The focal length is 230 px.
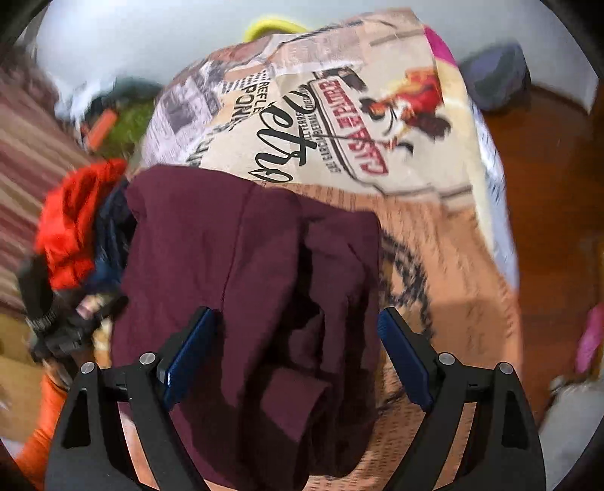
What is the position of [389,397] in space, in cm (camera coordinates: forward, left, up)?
(13.1, -6.8, -10.6)

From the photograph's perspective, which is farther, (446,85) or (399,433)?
(446,85)

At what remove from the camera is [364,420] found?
0.362 ft

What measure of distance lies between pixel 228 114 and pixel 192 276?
39.9 cm

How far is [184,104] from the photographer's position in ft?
1.49

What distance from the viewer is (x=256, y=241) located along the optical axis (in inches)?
5.36

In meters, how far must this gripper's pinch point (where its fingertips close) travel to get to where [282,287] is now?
0.02

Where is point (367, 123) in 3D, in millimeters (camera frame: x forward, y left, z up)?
(293, -107, 185)

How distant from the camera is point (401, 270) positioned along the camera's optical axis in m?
0.16

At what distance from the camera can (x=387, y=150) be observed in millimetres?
265

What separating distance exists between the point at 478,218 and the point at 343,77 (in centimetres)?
33.6

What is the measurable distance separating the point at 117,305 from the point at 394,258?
0.825 ft

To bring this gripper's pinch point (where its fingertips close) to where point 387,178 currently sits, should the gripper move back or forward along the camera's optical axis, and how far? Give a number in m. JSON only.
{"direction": "forward", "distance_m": 0.115}

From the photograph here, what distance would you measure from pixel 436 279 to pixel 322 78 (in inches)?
16.17

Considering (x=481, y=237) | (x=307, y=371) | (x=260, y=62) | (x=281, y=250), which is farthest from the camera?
(x=260, y=62)

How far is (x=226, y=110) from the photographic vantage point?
411 millimetres

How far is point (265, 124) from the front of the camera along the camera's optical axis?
0.31m

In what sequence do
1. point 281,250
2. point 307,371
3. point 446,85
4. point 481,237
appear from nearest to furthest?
point 307,371
point 281,250
point 481,237
point 446,85

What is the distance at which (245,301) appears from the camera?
121 millimetres

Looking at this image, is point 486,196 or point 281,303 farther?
point 486,196

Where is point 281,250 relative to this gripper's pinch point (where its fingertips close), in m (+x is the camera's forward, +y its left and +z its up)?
(0.003, 0.008, 0.036)

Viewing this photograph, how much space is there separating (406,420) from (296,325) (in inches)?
4.47

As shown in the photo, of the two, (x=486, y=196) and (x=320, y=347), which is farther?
(x=486, y=196)

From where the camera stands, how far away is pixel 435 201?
0.20m

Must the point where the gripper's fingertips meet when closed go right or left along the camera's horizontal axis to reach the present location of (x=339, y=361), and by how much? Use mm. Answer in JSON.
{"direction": "right", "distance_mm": 21}

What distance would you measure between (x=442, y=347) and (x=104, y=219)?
19.07 inches

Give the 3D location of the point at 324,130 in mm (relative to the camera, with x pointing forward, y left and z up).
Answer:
(298, -43, 169)
